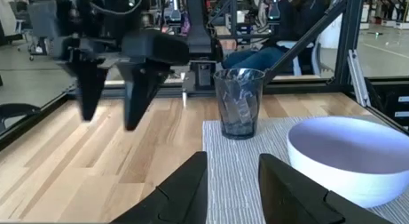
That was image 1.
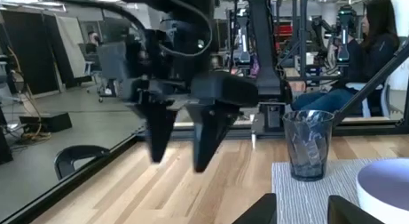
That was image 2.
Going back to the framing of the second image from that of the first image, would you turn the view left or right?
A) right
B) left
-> B)
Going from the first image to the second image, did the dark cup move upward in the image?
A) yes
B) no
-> B)
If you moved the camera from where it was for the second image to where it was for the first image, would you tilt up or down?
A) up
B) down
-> B)
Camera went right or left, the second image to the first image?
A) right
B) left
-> A)
